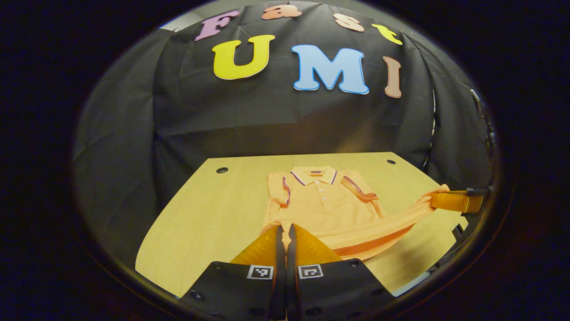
Operator: i need the depth for the orange shirt near (323, 209)
A) 59.5 cm B) 23.9 cm C) 15.1 cm D) 37.7 cm
Robot: D) 37.7 cm
Operator: In this picture, how far from the camera is point (218, 163)?
A) 40.1 cm B) 67.2 cm
Robot: B) 67.2 cm
Operator: camera to the wooden table near (209, 209) distance pls
A) 37.2 cm B) 19.4 cm
Robot: A) 37.2 cm
Operator: Which is the far one, point (230, 66) or point (347, 220)?
A) point (230, 66) B) point (347, 220)
Robot: A) point (230, 66)
Operator: Camera distance of the collar near (314, 174)?
A) 28.2 cm B) 54.3 cm
Robot: B) 54.3 cm
Operator: What's the z-distance of point (312, 256) from the camera?
A) 8.1 cm B) 4.2 cm
Robot: A) 8.1 cm
Operator: From this vantage point, how far off is point (245, 107)?
A) 130.3 cm B) 63.0 cm
Robot: B) 63.0 cm
Operator: How far back from the lens is point (352, 127)?
A) 37.5 cm B) 68.5 cm C) 20.6 cm
Robot: B) 68.5 cm
